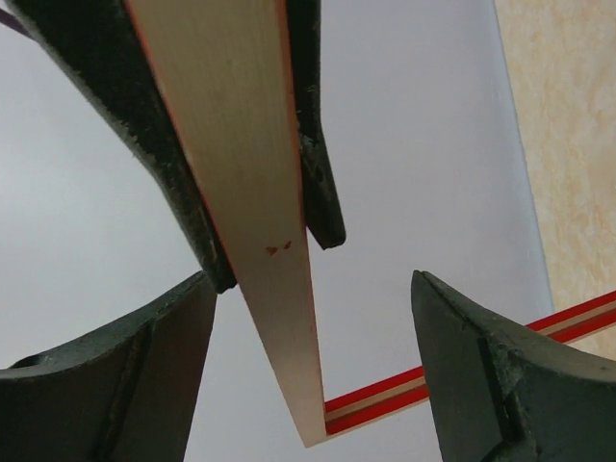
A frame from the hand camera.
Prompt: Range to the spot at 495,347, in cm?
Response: Approximately 8.3 cm.

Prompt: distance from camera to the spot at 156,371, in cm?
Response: Approximately 9.3 cm.

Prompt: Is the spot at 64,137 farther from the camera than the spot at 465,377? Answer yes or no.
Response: Yes.

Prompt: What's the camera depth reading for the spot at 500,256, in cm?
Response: Approximately 58.7 cm.

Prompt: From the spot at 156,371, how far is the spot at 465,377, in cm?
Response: Approximately 7.1 cm.

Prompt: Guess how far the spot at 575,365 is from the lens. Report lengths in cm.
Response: Approximately 7.1 cm.

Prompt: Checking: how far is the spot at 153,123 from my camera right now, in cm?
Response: Approximately 8.2 cm.

